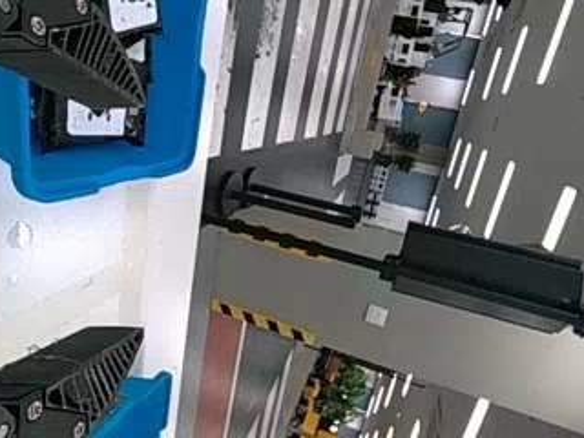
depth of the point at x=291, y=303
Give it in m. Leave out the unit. 2.71
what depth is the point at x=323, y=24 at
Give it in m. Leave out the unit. 3.87
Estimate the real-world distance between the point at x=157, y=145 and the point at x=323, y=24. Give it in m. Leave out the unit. 3.90
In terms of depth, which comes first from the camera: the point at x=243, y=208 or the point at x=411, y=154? point at x=243, y=208
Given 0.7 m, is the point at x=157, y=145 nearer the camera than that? Yes.
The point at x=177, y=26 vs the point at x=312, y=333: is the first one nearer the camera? Yes.
